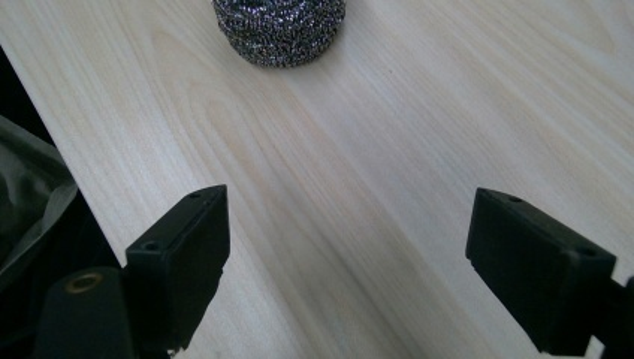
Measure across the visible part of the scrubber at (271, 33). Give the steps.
Real size ≈ 4.8 cm
Endpoints: (225, 33), (335, 33)
Apparent size = 335 - 225 = 110 px
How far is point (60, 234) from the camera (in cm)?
24.2
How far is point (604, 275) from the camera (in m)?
0.062
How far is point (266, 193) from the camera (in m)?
0.144
